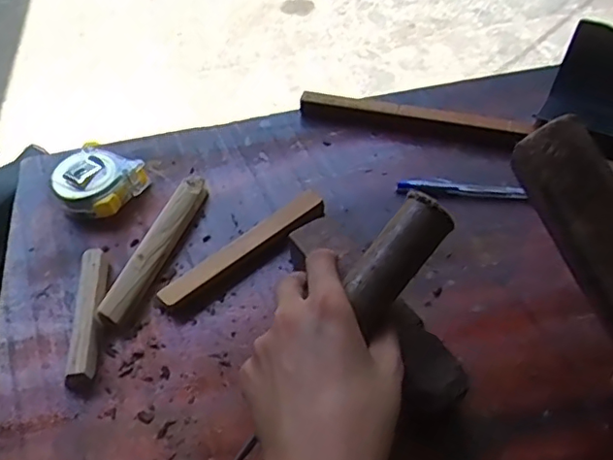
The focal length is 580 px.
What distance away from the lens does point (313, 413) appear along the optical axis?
28.5 centimetres

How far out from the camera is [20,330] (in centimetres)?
44.6

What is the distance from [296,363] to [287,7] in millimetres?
2677

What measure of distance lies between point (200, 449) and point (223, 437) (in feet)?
0.055

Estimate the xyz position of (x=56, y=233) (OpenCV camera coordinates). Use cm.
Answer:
(-21.8, 0.3, 50.7)

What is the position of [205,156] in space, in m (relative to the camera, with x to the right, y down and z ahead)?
(-0.098, -0.071, 0.560)

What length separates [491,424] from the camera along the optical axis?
1.270 feet

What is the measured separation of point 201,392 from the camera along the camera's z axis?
40.5 centimetres

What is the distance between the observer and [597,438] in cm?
38.5

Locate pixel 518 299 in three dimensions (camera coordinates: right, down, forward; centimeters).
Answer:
(16.4, 5.4, 44.9)

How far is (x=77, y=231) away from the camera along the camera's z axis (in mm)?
507

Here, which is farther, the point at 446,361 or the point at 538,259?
the point at 538,259

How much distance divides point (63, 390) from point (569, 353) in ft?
1.194

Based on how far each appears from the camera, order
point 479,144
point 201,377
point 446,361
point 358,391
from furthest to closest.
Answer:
point 479,144 > point 201,377 > point 446,361 > point 358,391

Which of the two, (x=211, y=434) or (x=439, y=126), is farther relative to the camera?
(x=439, y=126)

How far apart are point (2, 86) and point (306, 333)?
2.559m

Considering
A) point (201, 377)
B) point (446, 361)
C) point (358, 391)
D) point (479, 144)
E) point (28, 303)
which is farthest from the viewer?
point (479, 144)

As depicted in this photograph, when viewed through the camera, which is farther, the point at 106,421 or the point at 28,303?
the point at 28,303

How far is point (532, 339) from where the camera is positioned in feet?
1.410

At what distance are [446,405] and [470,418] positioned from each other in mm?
30

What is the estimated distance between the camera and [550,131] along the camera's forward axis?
0.371 m

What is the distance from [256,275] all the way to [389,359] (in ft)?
0.529

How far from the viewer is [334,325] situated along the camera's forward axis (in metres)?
0.309
